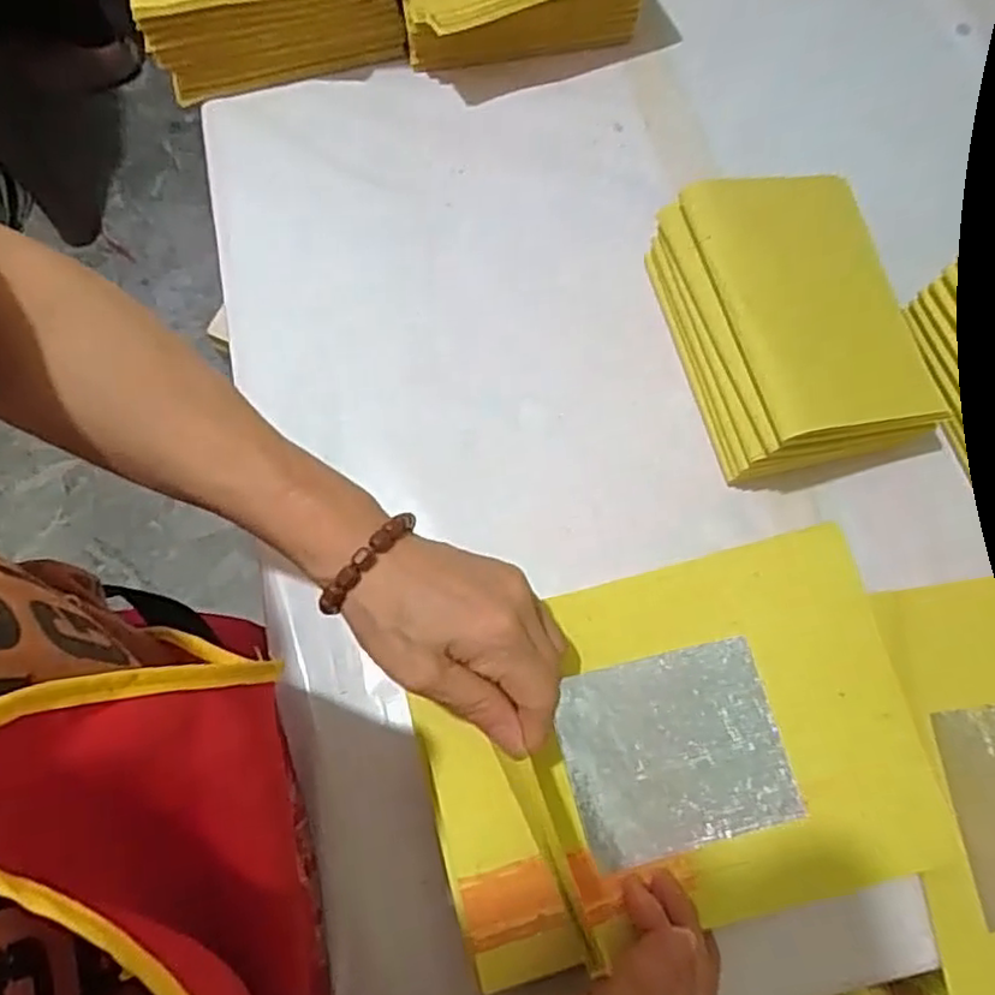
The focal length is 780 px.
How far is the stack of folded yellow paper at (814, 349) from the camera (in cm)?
45.2
